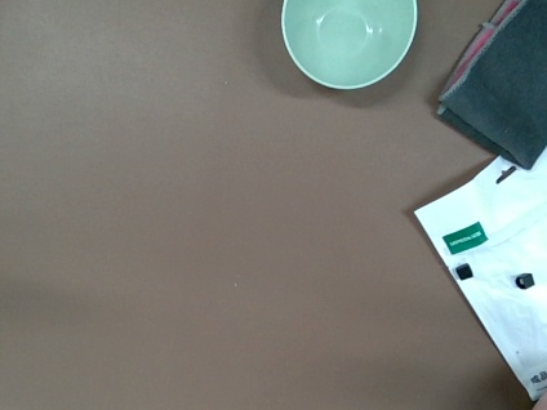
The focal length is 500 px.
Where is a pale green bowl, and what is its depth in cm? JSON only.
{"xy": [348, 14], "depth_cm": 48.0}
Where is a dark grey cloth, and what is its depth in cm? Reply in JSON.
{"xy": [520, 87], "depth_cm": 48.5}
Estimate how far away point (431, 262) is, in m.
0.543
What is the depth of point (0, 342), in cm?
58.9
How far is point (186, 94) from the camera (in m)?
0.514
